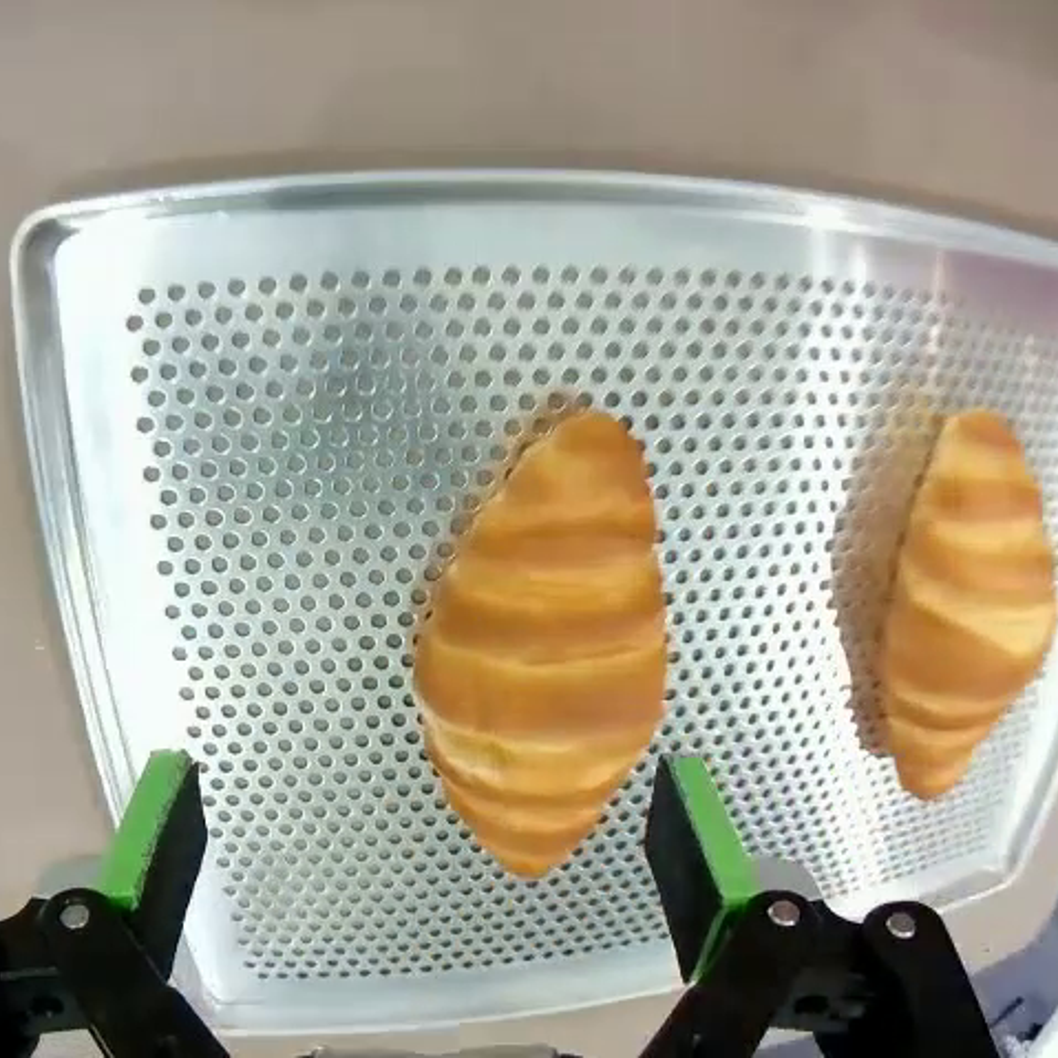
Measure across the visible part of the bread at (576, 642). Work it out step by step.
Physical size ~ 6.6 cm
Endpoints: (417, 649), (664, 639)
Apparent size = sqrt((664 - 417)**2 + (649 - 639)**2) = 247 px
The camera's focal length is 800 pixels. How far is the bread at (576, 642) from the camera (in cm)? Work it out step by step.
Depth = focal length * physical size / apparent size = 800 * 6.6 / 247 = 21.4 cm
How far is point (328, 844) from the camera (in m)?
0.262
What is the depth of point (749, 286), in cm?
21.0
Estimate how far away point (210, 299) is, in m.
0.200
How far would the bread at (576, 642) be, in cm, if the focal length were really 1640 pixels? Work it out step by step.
Depth = focal length * physical size / apparent size = 1640 * 6.6 / 247 = 43.8 cm
